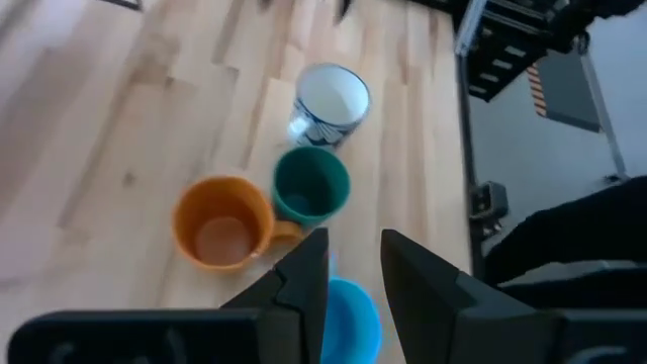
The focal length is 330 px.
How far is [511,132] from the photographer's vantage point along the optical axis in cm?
187.1

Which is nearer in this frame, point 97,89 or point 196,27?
point 97,89

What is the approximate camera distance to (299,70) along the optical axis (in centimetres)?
50.1

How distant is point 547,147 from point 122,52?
2.152 m

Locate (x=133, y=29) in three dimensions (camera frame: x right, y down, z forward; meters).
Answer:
(-0.269, -0.217, 0.453)

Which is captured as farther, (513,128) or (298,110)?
(513,128)

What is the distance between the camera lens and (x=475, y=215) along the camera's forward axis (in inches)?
17.99

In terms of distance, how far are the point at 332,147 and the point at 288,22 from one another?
0.877 feet

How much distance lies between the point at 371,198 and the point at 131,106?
1.083ft

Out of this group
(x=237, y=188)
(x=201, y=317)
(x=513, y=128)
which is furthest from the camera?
(x=513, y=128)

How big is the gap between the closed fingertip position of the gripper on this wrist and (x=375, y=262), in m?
0.317

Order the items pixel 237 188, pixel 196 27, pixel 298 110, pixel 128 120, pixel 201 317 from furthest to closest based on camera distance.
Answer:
pixel 196 27 → pixel 128 120 → pixel 298 110 → pixel 237 188 → pixel 201 317

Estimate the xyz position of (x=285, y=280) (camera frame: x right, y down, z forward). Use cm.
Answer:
(-0.9, 2.0, 6.9)

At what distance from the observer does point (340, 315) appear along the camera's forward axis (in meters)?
0.361

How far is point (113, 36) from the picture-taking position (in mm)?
440

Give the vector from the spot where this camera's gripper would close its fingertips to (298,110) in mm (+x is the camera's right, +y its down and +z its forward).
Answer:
(-41, -102, 256)

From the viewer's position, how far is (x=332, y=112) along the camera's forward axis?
1.179 ft

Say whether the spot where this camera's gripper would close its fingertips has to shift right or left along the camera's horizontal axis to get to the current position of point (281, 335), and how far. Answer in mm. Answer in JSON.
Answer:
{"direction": "left", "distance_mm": 16}

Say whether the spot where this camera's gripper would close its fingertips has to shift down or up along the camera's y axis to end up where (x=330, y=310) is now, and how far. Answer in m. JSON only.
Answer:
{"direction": "down", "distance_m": 0.123}

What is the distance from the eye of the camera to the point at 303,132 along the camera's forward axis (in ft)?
1.237

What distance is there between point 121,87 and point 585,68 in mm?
2990

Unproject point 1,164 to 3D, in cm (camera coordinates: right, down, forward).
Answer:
(-34.6, -2.2, 34.5)

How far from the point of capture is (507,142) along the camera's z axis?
1.834 meters

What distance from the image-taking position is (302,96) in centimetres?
35.5

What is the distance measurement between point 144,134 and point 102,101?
6.8 cm

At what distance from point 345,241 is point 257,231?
0.382ft

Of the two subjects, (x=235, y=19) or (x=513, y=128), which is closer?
(x=235, y=19)
